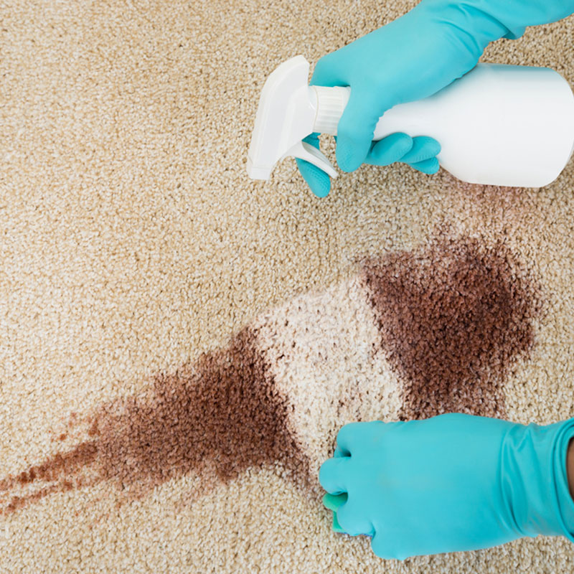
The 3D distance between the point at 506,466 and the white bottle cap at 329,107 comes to 26.8 centimeters.
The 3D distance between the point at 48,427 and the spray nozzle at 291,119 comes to 29.4 centimeters.
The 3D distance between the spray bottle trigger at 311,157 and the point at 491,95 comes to 13.4 centimeters.
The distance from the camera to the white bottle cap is 57.8 centimeters.
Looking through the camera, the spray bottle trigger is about 59.7 centimeters away.
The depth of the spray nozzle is 56.3 centimeters.
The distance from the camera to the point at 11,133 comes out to 68.2 centimeters.
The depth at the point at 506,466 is 54.9 centimeters.
